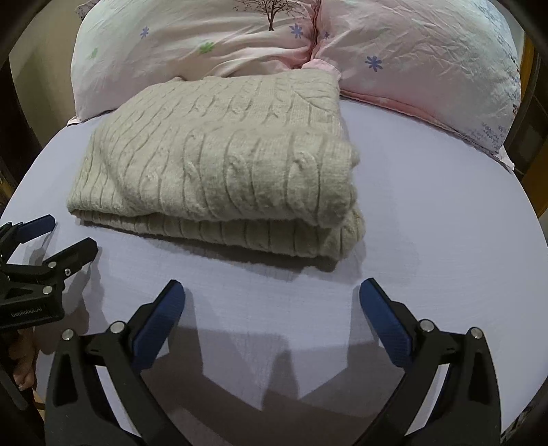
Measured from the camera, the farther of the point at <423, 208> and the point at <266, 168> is the point at <423, 208>.
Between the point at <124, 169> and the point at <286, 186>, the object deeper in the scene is the point at <124, 169>.
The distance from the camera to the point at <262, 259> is 12.5 centimeters.
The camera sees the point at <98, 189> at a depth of 11.8 centimeters.
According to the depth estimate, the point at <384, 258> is 13.8 centimeters from the camera.
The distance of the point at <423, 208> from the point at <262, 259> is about 16.3 centimeters.
